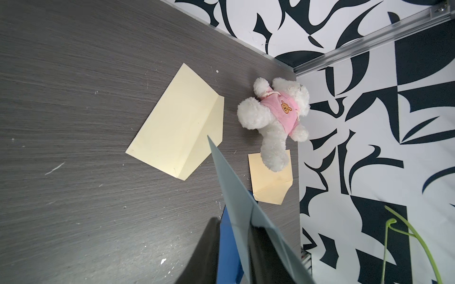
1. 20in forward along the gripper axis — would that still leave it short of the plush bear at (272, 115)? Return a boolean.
False
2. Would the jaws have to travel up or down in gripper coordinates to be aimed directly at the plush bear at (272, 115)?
In the gripper frame, the vertical direction toward the plush bear at (272, 115) is down.
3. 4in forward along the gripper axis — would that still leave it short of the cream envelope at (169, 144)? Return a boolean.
True
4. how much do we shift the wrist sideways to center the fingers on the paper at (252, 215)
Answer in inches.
0.4in to the right or so.
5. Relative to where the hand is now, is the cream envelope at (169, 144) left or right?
Left.
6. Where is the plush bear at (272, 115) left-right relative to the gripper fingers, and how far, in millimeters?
I'd say 113mm to the right.
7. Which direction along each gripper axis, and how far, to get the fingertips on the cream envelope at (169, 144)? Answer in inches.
It's 5.1in to the left, 3.0in down and 9.0in forward.
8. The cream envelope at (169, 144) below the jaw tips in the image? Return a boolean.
False.
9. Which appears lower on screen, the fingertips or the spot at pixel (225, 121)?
The fingertips are lower in the camera image.
